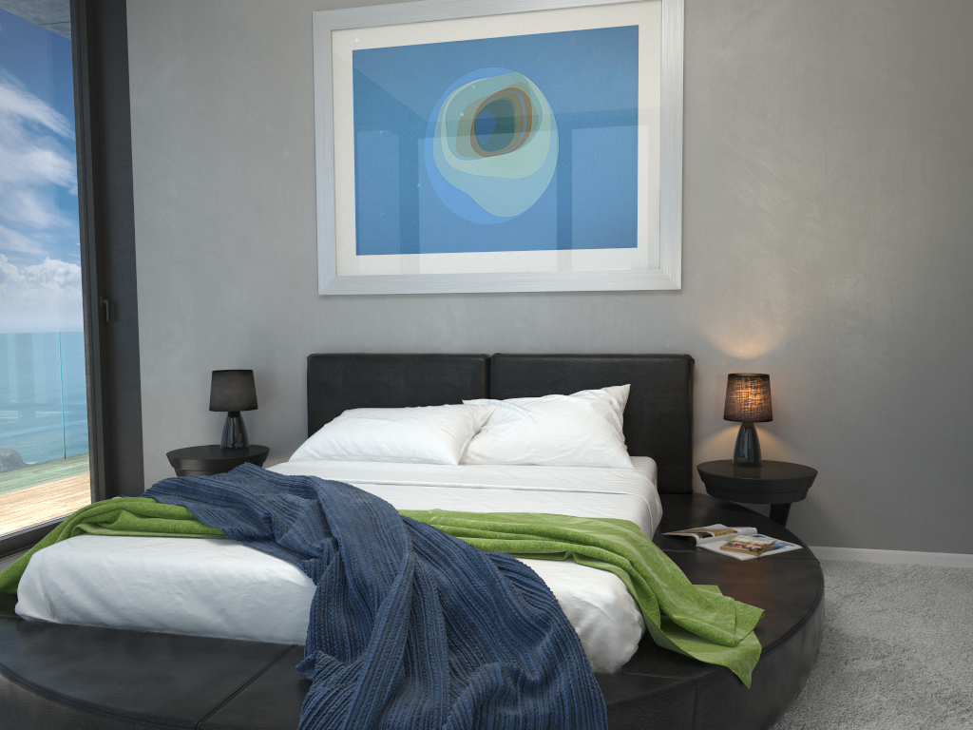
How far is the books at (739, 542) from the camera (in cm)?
304.3
